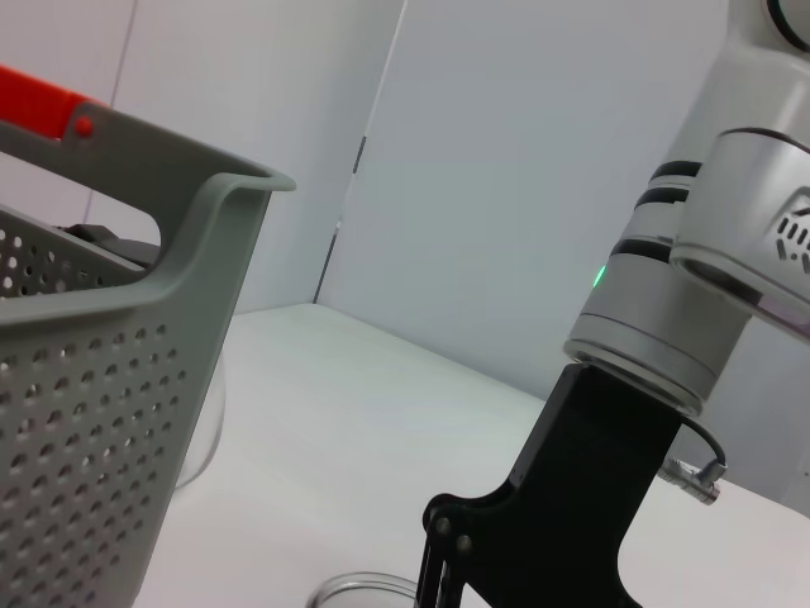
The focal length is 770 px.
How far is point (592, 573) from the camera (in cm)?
28.4
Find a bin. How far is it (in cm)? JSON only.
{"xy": [114, 329], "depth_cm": 22.0}
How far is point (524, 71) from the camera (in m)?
0.81
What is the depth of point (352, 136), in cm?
84.6
